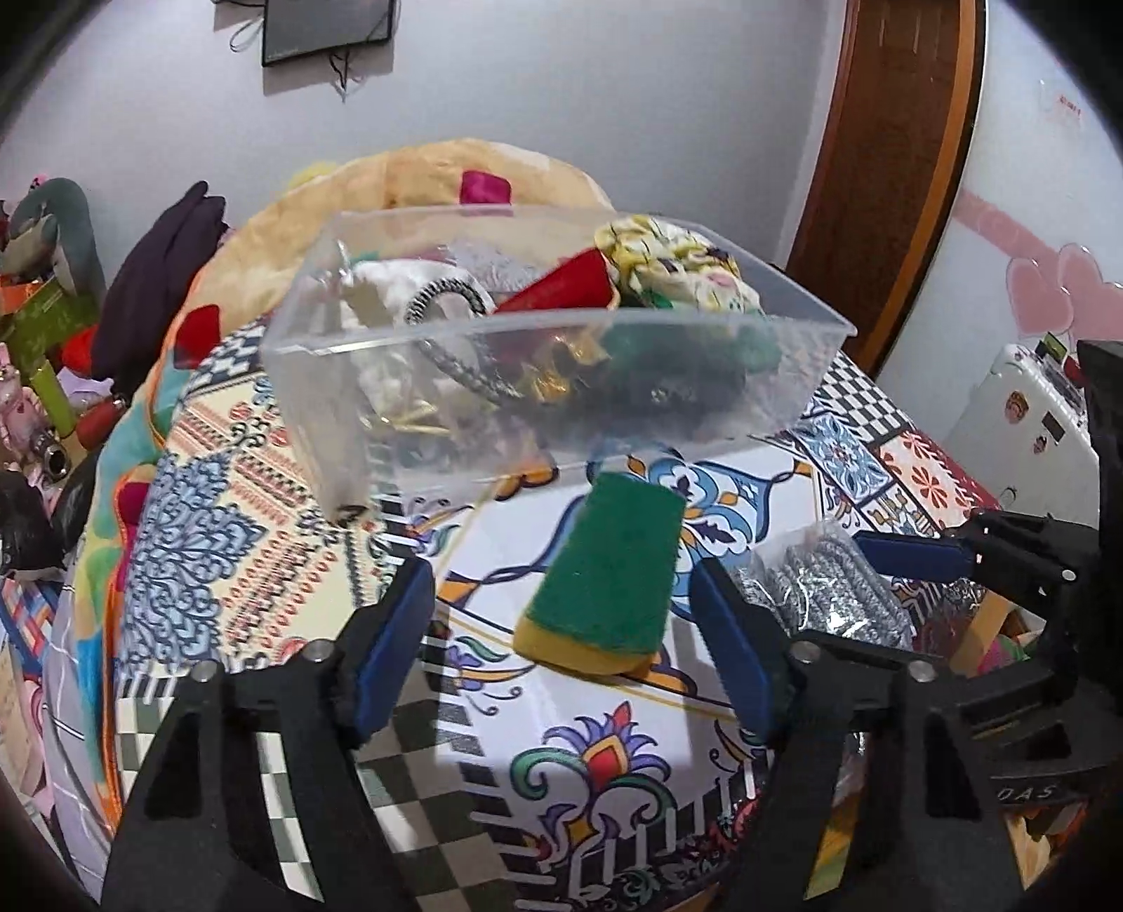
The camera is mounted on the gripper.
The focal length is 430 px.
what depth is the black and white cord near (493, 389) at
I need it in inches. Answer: 5.5
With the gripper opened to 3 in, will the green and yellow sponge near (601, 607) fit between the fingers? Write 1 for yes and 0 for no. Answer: 1
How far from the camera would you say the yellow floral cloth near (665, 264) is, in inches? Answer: 6.4
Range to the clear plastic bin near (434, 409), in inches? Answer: 5.4
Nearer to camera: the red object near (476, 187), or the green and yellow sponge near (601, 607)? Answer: green and yellow sponge
